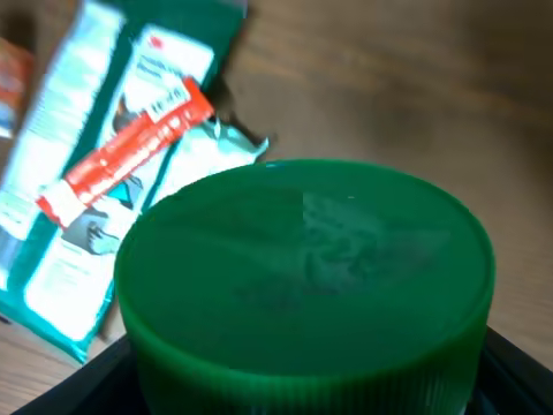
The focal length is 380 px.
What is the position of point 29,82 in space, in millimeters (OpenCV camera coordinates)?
(-206, -104, 322)

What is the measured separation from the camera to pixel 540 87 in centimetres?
27.7

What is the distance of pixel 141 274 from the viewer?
0.068 m

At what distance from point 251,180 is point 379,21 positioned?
0.865 ft

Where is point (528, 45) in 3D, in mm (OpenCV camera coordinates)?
(198, -127, 278)

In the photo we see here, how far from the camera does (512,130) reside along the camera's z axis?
0.280 m

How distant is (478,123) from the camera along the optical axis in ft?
0.928

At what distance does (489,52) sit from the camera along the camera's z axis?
28.2 centimetres

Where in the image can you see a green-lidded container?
(303, 287)

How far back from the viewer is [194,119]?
0.904 ft

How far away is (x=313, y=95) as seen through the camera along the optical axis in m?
0.298

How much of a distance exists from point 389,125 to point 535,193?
0.125 metres

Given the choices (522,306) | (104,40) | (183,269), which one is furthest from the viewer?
(104,40)

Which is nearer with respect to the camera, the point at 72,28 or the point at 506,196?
the point at 506,196

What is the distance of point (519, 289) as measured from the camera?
0.915 feet

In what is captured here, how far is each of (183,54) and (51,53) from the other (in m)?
0.128

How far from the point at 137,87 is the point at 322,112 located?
0.466 ft
